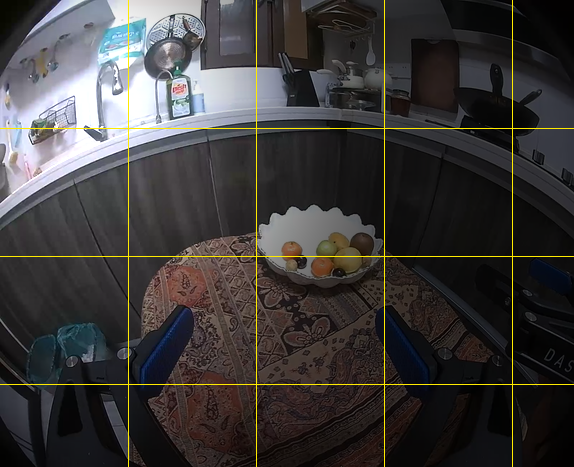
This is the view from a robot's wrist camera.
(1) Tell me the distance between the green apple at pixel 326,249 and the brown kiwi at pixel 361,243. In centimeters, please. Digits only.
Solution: 7.8
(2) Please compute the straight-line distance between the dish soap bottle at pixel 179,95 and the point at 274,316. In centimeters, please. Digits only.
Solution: 94.5
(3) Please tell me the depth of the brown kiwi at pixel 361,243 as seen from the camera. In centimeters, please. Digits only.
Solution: 45.9
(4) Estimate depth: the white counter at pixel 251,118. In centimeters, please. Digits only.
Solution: 51.5
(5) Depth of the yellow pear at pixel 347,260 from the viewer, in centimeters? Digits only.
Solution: 44.2
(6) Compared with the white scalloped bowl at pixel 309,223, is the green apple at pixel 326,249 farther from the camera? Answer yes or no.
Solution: No
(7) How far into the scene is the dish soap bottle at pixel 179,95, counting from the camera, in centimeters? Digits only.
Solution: 71.8
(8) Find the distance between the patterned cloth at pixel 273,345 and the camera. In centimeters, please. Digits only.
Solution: 33.9
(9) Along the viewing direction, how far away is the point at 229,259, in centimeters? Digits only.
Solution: 53.1
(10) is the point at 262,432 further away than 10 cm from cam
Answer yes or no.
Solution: Yes
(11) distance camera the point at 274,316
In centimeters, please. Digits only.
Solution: 39.3
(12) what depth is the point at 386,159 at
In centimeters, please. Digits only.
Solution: 54.6
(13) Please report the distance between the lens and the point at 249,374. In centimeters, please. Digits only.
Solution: 29.3
